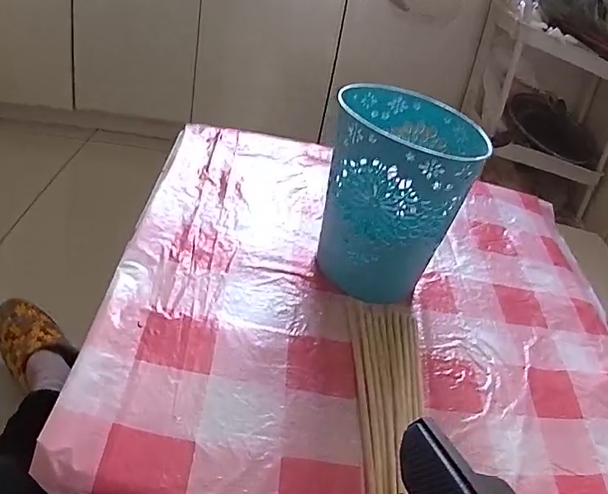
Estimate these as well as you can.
Q: depth check: pixel (328, 58) beyond pixel (265, 482)?
A: Yes
Q: Measure pixel (328, 58) to pixel (298, 449), straight line. (Unit: metres) Number only.
A: 1.18
Q: Compute the depth of pixel (475, 2) in camera coordinates. (Unit: metres) Number only.
A: 1.18
